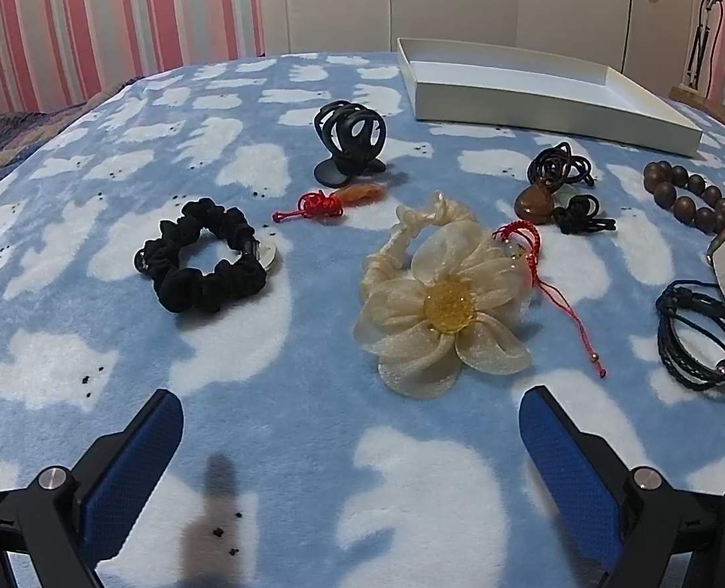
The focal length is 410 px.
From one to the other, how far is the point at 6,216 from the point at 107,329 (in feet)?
0.676

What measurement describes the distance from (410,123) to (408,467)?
0.292m

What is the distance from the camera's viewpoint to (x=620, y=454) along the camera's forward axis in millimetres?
119

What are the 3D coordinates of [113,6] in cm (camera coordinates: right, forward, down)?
(-123.3, 138.5, -142.4)

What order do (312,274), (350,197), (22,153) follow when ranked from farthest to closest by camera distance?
(22,153), (350,197), (312,274)

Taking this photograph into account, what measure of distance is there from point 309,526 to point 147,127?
38.6 centimetres

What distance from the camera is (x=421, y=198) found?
23.9 cm

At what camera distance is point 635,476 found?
0.066 meters

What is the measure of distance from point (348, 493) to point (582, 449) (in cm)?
7.0

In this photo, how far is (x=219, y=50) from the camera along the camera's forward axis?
1.613 meters

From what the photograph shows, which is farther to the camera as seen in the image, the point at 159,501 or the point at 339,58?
the point at 339,58

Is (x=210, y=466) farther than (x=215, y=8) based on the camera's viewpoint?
No

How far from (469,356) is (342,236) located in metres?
0.097

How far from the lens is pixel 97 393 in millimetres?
139

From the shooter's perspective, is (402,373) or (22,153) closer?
(402,373)

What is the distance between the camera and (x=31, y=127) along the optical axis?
125.0cm

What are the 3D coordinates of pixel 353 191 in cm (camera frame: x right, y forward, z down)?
(-0.5, 23.1, -5.9)

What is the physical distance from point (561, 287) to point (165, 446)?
17.9cm

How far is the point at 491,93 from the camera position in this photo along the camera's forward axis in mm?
313

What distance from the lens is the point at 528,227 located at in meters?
0.208

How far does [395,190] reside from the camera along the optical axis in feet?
0.806

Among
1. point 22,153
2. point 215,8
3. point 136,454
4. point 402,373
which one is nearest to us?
point 136,454

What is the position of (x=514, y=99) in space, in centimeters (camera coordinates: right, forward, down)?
(13.5, 31.4, -16.9)
